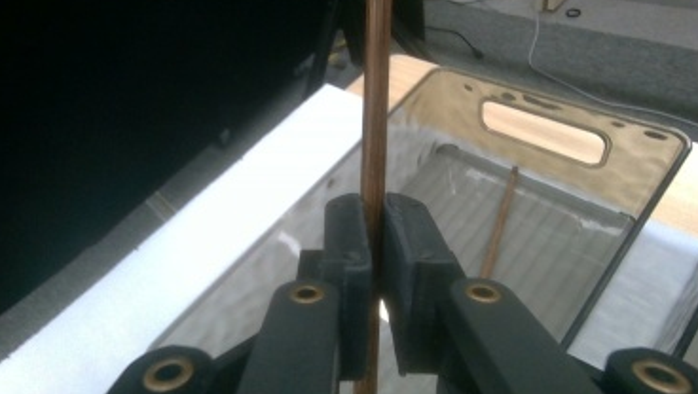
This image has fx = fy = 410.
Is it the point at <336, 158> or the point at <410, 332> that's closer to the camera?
point at <410, 332>
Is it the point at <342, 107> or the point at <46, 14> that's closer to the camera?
point at <342, 107>
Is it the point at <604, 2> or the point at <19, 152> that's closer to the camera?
point at <19, 152>
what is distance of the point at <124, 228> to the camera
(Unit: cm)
124.8
